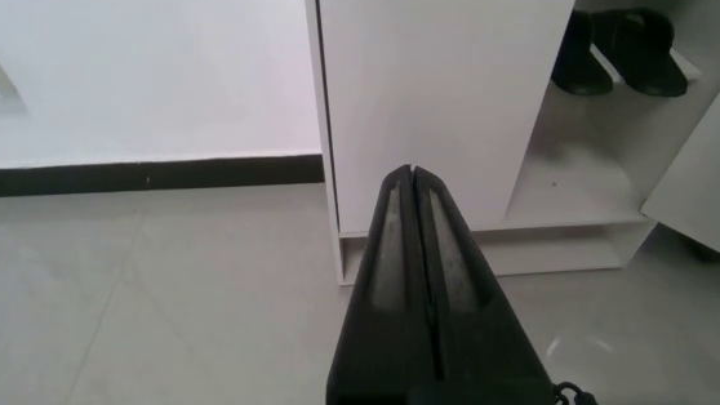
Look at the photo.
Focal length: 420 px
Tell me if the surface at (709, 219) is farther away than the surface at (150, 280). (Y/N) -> N
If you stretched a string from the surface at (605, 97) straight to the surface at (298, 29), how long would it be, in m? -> 0.455 m
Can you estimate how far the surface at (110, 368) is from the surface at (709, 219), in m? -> 0.745 m
